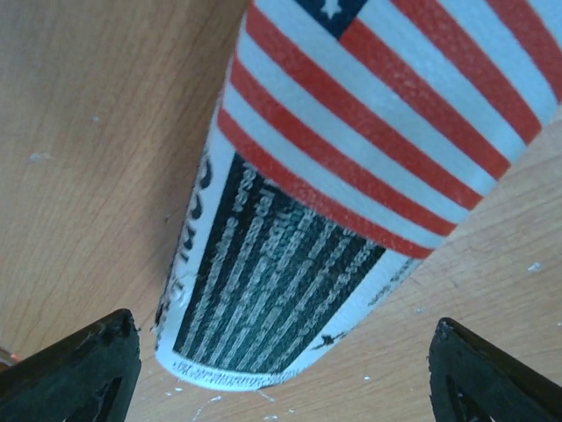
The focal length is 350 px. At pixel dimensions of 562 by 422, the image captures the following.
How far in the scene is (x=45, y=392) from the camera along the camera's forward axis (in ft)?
0.202

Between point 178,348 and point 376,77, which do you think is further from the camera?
point 178,348

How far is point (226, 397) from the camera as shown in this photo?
210mm

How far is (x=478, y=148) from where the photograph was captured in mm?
60

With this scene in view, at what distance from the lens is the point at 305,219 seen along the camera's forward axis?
66 millimetres

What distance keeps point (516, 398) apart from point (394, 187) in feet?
0.144

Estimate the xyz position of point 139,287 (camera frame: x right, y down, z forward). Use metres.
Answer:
(-0.063, 0.035, 0.152)

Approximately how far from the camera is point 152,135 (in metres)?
0.104

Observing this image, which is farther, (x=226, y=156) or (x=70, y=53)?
(x=70, y=53)

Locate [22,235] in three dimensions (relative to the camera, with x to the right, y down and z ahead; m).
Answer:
(-0.108, 0.011, 0.142)

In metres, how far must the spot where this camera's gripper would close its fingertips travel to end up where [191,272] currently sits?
0.032

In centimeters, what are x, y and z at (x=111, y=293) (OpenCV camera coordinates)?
(-7.9, 3.9, 15.9)

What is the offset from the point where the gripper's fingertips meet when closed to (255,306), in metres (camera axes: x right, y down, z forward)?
(-0.008, -0.009, -0.011)

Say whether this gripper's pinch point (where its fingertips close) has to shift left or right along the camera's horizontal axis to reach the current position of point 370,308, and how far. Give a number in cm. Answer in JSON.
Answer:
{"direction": "right", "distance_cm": 2.2}

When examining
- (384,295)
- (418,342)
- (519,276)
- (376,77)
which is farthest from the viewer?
(418,342)

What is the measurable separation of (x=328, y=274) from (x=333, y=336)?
0.032 meters

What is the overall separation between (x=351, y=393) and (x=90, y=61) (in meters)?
0.190

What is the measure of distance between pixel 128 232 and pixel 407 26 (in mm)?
118

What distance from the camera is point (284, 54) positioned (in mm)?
51

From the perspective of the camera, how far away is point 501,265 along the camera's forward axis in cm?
11.5

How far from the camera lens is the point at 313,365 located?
0.565ft

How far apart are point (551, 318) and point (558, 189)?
6.1cm

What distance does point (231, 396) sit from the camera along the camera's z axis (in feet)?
0.683

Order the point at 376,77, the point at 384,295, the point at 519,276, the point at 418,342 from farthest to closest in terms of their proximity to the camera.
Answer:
1. the point at 418,342
2. the point at 519,276
3. the point at 384,295
4. the point at 376,77

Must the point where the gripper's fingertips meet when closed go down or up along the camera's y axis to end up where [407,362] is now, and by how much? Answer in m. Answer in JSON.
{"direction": "down", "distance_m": 0.039}

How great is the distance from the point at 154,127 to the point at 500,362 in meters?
0.103

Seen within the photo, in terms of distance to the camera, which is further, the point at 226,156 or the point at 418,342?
the point at 418,342
